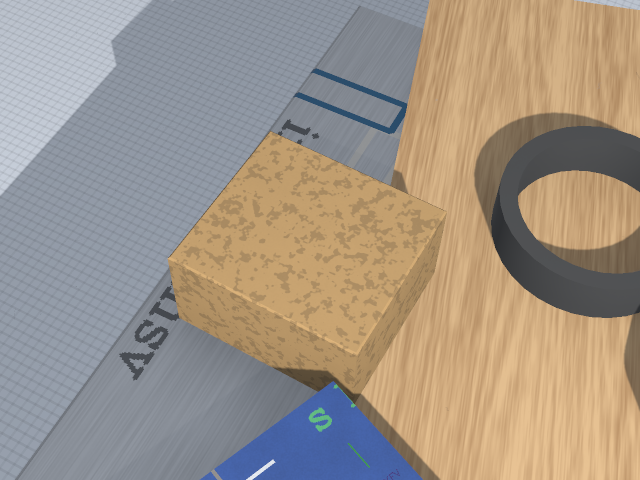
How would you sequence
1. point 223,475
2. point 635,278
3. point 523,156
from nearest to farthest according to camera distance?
1. point 223,475
2. point 635,278
3. point 523,156

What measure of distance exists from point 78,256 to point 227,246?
0.878 meters

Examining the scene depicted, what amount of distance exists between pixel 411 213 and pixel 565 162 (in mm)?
112

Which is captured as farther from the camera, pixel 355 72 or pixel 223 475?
pixel 355 72

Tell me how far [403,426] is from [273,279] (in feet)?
0.274

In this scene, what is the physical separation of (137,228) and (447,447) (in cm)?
91.0

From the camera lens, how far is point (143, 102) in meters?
1.386

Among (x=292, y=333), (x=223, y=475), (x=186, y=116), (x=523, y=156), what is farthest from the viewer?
(x=186, y=116)

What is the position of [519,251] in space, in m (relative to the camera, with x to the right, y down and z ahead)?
(0.088, 0.005, 0.436)

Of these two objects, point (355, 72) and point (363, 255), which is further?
point (355, 72)

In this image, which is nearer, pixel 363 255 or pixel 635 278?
pixel 363 255

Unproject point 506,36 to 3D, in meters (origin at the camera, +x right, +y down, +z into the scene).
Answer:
(0.102, -0.112, 0.541)

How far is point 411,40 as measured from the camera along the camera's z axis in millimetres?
541

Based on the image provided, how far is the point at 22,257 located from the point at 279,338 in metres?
0.909

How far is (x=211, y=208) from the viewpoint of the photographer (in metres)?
0.411

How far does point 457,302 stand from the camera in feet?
1.457

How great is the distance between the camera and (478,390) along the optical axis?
42.0cm

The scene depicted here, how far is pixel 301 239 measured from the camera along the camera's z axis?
403 mm

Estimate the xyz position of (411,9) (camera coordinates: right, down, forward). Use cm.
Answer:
(13.9, -35.1, 150.3)

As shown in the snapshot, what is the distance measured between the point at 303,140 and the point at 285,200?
92 mm

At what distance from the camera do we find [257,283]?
0.390m

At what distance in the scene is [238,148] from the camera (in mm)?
1341

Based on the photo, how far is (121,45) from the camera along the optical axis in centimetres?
144.8
